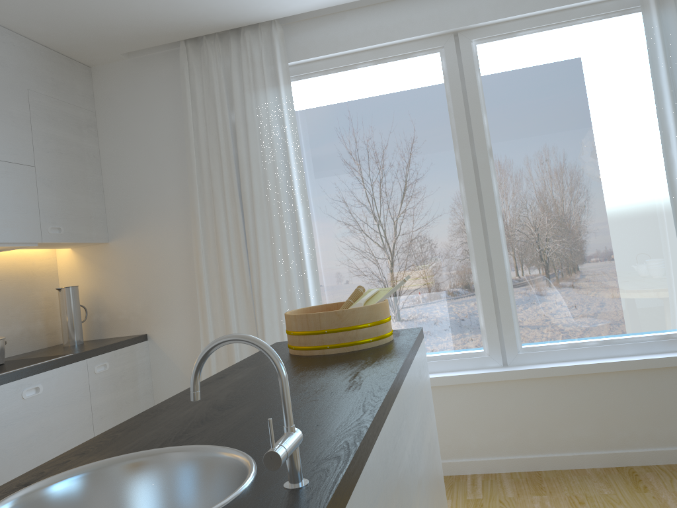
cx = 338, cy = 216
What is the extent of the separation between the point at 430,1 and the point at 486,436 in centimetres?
245

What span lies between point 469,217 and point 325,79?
1.20 metres

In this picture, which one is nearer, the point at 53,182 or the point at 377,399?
the point at 377,399

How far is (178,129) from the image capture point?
3.66m

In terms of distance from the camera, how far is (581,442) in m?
3.09

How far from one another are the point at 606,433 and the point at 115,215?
123 inches

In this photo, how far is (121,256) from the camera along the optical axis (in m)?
3.71

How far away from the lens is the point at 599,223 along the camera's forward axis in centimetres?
320

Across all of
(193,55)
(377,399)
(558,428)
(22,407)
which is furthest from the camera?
(193,55)

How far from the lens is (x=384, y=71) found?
3.49 meters

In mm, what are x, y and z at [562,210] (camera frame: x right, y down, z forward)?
(1244, -39, 3242)

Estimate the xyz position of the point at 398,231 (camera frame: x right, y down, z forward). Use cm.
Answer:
(35, 8, 343)

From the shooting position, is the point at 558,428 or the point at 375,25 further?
the point at 375,25

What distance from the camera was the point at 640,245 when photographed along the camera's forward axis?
315 centimetres

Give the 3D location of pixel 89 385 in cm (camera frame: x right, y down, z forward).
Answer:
(-130, 88, 305)

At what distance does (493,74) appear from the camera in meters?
3.36

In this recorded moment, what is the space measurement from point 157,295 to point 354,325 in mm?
2099

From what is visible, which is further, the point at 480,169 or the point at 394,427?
the point at 480,169

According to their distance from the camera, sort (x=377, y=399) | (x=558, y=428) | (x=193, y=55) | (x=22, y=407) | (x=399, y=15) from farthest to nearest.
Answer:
(x=193, y=55), (x=399, y=15), (x=558, y=428), (x=22, y=407), (x=377, y=399)

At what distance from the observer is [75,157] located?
3.53 metres

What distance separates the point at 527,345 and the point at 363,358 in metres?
1.82

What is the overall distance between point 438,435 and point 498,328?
680 millimetres

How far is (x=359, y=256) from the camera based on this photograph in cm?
348
